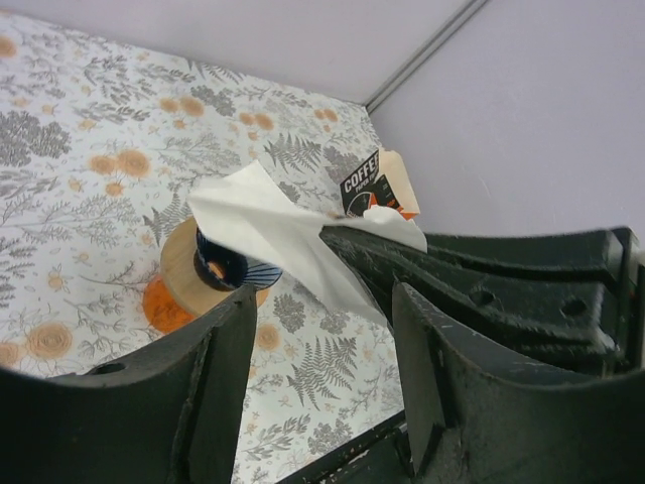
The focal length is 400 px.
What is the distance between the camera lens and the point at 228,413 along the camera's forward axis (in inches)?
4.19

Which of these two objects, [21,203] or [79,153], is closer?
[21,203]

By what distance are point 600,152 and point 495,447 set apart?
2.769ft

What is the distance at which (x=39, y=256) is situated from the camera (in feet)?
1.445

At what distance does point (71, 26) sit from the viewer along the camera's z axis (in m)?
0.597

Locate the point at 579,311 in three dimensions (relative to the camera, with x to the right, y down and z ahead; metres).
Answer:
(0.090, 0.024, 0.139)

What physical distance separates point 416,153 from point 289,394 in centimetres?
69.0

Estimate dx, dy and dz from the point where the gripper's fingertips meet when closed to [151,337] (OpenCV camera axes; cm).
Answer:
(-21.3, 9.5, 32.7)

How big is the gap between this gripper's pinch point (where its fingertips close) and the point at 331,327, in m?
0.520

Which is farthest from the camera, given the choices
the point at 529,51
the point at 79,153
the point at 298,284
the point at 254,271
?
the point at 529,51

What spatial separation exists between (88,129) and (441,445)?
615 millimetres

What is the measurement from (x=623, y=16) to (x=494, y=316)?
81.8 cm

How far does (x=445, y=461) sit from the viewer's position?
0.084m

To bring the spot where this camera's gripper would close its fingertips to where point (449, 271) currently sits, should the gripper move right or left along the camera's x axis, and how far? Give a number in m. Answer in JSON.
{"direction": "right", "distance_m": 0.054}

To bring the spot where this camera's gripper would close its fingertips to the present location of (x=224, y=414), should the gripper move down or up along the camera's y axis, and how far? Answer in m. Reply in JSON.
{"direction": "down", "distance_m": 0.025}

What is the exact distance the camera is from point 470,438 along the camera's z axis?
0.228 ft

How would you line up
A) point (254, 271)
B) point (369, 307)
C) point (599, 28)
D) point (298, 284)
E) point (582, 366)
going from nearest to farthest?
1. point (582, 366)
2. point (369, 307)
3. point (254, 271)
4. point (298, 284)
5. point (599, 28)

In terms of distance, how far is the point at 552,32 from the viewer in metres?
0.766

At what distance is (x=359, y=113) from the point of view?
1021mm

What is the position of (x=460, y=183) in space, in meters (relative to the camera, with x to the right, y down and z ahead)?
(0.310, -0.142, 0.929)

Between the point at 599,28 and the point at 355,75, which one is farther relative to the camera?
the point at 355,75

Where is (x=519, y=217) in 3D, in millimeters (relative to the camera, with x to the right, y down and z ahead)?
(408, -55, 840)

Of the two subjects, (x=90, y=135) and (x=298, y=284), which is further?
(x=298, y=284)

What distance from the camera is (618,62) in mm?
696

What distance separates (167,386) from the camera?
0.067 metres

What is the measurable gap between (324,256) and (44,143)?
0.485 meters

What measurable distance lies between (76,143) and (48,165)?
0.051 metres
